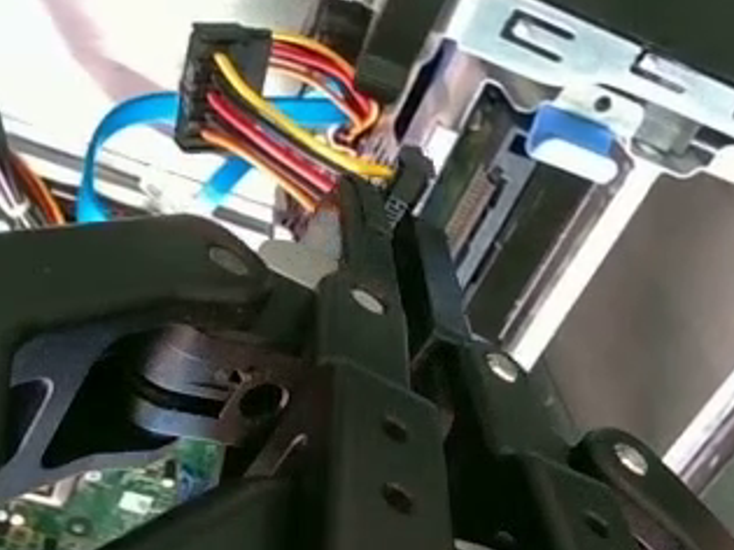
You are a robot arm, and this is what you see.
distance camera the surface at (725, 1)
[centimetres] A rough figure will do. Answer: About 15 centimetres
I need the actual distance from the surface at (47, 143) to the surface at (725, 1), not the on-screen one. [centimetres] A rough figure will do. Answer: About 25 centimetres
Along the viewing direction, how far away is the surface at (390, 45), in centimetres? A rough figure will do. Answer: About 15 centimetres
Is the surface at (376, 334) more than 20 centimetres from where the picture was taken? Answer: No
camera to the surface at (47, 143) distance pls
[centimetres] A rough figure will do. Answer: About 33 centimetres
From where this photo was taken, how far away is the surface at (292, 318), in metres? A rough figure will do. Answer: About 0.12 metres
